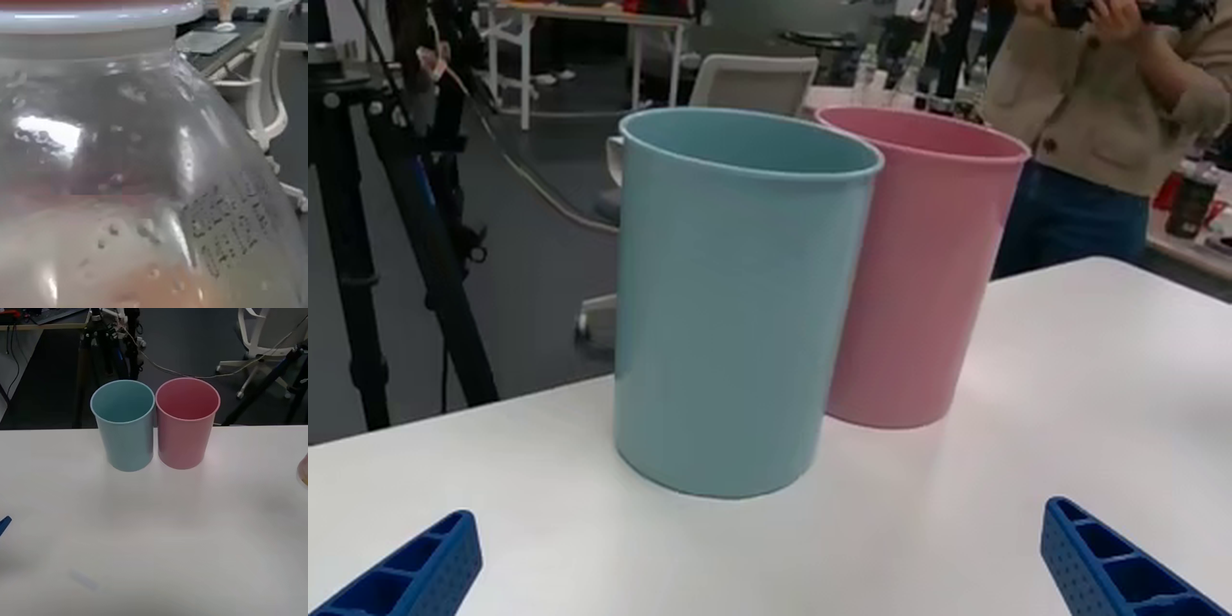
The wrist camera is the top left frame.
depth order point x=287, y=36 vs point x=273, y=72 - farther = point x=287, y=36
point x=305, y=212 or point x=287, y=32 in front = point x=305, y=212
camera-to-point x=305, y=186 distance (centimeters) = 285
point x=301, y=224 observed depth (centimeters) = 252
